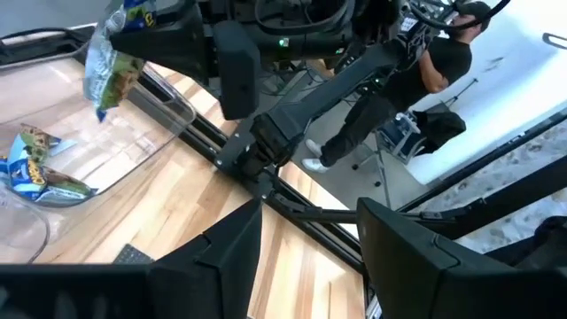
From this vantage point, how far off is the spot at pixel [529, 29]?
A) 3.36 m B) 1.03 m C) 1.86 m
A)
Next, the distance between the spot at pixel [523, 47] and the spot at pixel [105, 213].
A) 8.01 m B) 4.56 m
B)
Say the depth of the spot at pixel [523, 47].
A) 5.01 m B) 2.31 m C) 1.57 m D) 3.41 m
D)
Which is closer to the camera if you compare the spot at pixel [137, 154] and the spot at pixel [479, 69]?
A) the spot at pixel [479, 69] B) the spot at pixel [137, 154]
B)
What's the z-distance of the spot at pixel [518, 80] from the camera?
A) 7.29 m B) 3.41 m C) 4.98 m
B)
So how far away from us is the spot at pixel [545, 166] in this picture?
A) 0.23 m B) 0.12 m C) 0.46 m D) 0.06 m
C)
